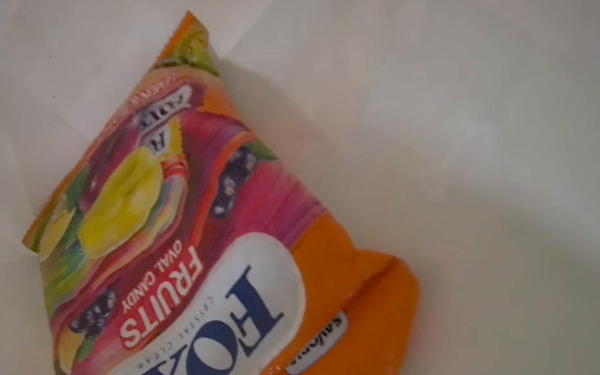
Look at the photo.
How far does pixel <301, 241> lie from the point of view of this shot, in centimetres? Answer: About 14.3 cm
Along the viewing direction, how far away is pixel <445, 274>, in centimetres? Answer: About 16.1 cm
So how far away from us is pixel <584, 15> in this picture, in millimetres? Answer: About 165 mm
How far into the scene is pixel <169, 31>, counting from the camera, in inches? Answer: About 8.5 in
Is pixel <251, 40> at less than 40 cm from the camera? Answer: Yep
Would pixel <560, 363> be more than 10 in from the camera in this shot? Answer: Nope
